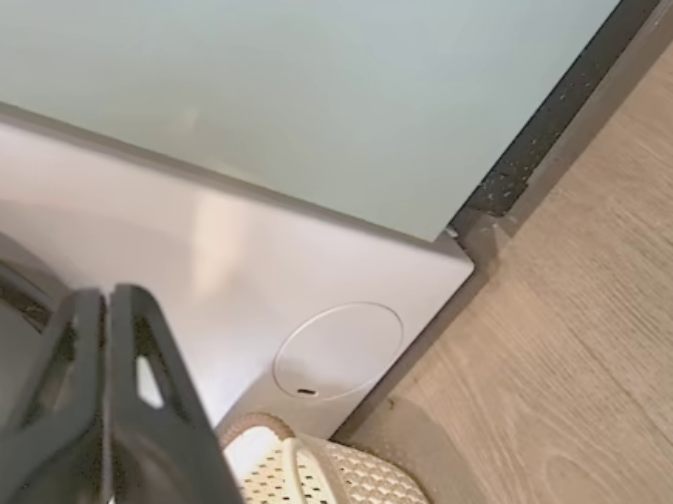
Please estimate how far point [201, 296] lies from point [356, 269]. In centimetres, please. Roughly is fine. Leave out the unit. 12
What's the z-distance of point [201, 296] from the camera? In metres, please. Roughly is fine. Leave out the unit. 0.54
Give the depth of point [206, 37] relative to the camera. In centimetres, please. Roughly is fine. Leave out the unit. 42
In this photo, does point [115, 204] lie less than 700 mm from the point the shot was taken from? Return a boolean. True
